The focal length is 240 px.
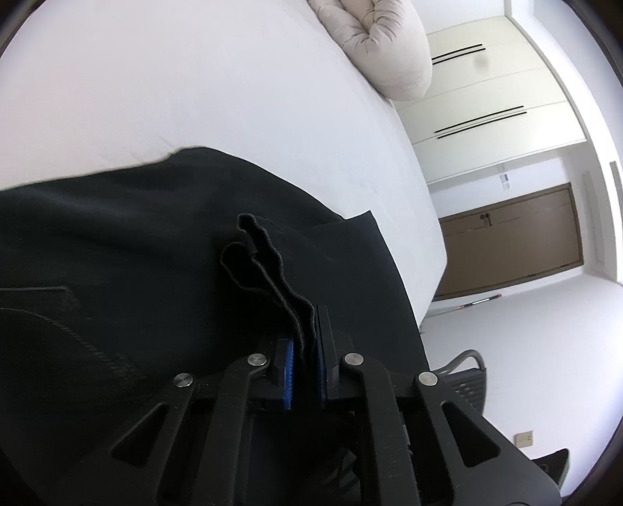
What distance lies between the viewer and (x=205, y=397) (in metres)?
0.060

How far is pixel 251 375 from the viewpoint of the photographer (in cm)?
6.9

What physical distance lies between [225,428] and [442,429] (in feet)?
0.183

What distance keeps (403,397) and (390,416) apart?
1.6cm

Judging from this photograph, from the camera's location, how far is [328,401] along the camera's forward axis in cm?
6.1

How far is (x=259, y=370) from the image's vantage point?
7.1cm

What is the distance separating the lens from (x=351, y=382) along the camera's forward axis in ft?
0.229

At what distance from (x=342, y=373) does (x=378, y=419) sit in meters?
0.027

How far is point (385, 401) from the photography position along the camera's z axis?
0.055 m

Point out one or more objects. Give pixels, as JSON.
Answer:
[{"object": "pants", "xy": [261, 253]}, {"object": "chair", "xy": [467, 374]}, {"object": "rolled beige duvet", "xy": [382, 47]}, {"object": "brown door", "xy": [514, 241]}, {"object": "white bed", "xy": [195, 86]}]

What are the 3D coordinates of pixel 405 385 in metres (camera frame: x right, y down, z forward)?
(0.033, 0.045, 0.067)

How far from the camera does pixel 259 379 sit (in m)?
0.071

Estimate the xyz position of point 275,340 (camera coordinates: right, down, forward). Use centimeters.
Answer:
(-1.2, 3.5, 9.0)

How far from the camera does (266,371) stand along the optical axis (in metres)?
0.074
